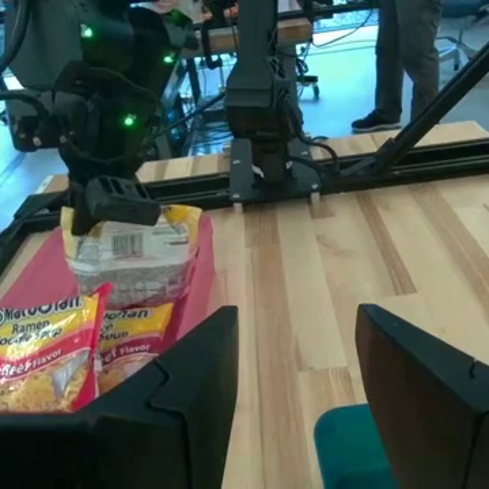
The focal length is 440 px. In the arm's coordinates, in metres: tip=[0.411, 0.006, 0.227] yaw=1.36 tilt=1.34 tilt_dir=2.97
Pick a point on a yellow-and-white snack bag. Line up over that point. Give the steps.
Yellow-and-white snack bag: pixel (132, 258)
Where the gripper would land: below the picture
Offset right in the picture ≈ -0.148 m
Offset up in the picture ≈ 0.240 m
Picture right, in the arm's axes = (cos(yaw), sin(yaw)) = (cos(1.36), sin(1.36)) = (0.209, 0.978)
Picture up, in the arm's axes = (-sin(yaw), cos(yaw)) = (-0.978, 0.209)
Move = offset right × picture right + offset up × picture up = -0.148 × (0.209, 0.978) + 0.240 × (-0.978, 0.209) = (-0.266, -0.095) m
Target = tip + move = (0.411, 0.006) + (-0.266, -0.095) = (0.145, -0.089) m
Length of the move = √((-0.266)² + (-0.095)²) = 0.282 m
Already lined up (within 0.02 m)? 0.282 ≥ 0.02, so no
